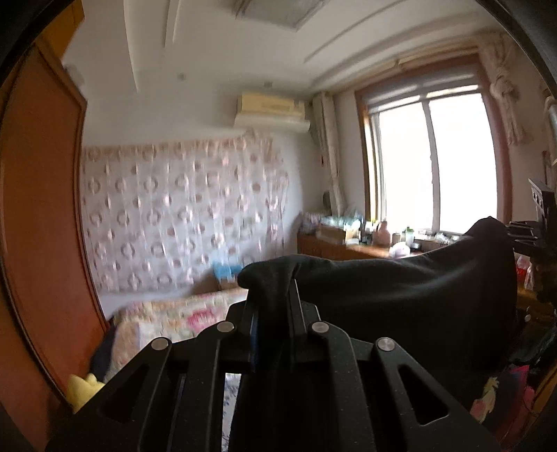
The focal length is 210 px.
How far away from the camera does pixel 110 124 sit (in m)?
1.46

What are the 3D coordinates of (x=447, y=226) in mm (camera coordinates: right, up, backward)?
(1546, 77, -1474)

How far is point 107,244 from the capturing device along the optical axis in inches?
63.68

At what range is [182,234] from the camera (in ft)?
6.50

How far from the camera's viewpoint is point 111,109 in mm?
1426

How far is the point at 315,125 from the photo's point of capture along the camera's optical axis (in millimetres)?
2403

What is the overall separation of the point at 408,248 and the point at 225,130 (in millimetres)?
2052

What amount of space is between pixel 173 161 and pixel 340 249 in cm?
181.1

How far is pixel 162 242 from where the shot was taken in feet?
6.20

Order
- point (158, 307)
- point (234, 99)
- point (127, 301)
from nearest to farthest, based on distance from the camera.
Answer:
point (158, 307) → point (127, 301) → point (234, 99)

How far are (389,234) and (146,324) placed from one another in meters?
2.01

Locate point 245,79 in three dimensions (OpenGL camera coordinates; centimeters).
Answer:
(-30.6, 169.7, -190.2)

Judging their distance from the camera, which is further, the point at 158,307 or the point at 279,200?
the point at 279,200

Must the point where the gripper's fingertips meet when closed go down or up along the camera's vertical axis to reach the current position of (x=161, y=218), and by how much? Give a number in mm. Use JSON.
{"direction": "up", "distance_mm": 189}

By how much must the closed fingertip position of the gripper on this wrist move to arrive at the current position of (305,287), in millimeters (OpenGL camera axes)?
(20, 3, 1)

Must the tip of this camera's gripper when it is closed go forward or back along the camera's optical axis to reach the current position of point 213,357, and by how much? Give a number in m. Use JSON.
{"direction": "back", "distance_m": 0.069}

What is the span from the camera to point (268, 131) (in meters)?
2.23

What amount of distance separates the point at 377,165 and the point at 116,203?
2.63m

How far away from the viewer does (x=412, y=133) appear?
5.260 feet

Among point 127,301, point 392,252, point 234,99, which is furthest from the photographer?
point 234,99

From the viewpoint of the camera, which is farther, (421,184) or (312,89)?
(312,89)

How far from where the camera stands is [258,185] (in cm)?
228.7

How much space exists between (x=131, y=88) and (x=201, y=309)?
2.20 m

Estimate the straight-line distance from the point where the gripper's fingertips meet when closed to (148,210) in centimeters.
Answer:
205.4

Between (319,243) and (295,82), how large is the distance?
6.101 ft

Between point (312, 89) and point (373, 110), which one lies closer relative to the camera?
point (373, 110)

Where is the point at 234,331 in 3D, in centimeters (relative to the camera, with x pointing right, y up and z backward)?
(-1.5, -3.8, -7.7)
